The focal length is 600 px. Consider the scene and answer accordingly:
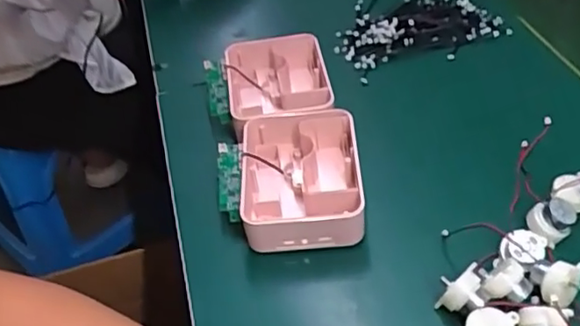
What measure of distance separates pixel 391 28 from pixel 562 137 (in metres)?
0.220

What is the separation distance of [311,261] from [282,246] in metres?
0.028

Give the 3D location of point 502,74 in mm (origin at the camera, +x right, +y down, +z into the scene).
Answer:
(216, -91, 607)

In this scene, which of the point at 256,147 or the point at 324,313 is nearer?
the point at 324,313

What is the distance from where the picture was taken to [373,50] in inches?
26.64

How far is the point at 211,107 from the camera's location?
2.008 feet

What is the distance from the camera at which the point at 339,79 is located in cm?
65.6

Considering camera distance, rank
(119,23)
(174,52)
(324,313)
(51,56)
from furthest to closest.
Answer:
(119,23)
(51,56)
(174,52)
(324,313)

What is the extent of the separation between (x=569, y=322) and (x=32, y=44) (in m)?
0.787

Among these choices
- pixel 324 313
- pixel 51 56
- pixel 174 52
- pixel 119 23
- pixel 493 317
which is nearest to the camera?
pixel 493 317

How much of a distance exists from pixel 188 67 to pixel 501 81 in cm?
34.4

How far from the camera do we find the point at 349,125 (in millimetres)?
541

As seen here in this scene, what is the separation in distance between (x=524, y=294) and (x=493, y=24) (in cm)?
36.9

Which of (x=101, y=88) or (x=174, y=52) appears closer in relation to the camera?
(x=174, y=52)

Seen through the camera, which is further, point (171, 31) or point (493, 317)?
point (171, 31)

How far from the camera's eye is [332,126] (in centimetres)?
54.4

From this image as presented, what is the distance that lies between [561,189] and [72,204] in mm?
1199

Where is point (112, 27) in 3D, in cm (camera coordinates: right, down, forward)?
(-30.1, -23.1, 103.1)

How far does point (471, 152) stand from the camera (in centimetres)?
56.0

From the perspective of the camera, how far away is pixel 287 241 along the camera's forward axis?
48.4cm

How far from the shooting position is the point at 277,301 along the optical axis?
48.3 cm

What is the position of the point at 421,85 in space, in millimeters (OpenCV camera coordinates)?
(141, -83, 639)

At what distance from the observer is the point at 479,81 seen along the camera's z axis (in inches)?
24.04
